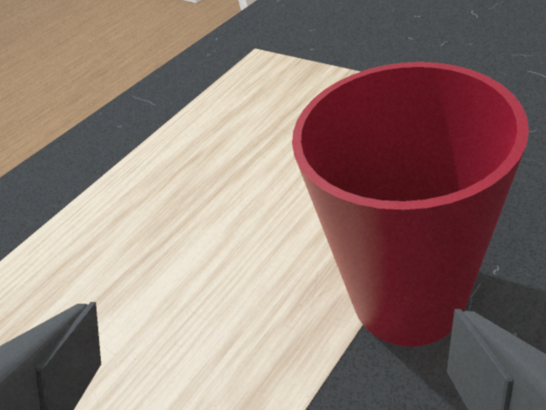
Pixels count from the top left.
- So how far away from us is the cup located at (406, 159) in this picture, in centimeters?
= 20.2
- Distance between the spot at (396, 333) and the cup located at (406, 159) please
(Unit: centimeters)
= 7.2
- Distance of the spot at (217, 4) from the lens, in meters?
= 2.166
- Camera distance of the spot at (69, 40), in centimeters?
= 224.1
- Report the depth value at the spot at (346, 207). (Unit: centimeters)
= 14.1
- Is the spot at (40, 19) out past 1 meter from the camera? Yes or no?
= Yes
